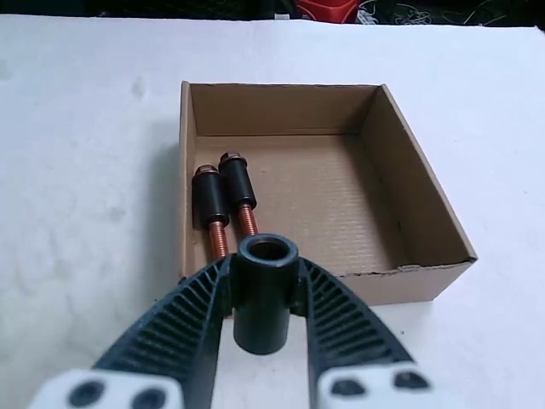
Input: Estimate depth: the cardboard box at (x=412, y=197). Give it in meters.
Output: 0.253m.
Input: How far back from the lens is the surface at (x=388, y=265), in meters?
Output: 0.248m.
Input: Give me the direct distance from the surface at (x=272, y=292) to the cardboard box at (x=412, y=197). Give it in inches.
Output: 6.3in.
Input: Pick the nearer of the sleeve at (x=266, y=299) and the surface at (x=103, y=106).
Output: The sleeve at (x=266, y=299).
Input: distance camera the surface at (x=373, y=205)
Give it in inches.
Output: 10.9in.
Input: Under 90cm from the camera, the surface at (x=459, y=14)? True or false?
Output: False.
